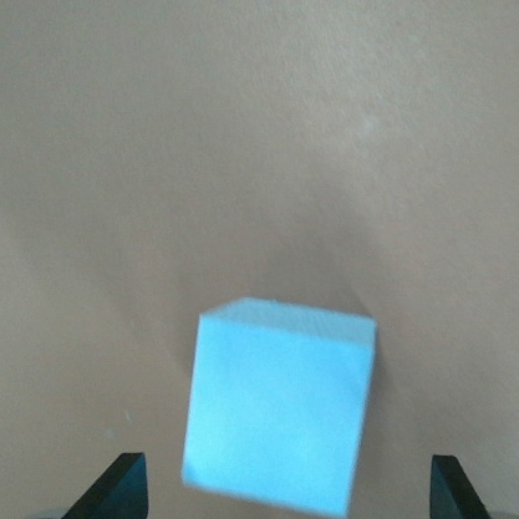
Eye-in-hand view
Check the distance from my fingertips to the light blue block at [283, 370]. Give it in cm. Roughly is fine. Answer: Around 4 cm.
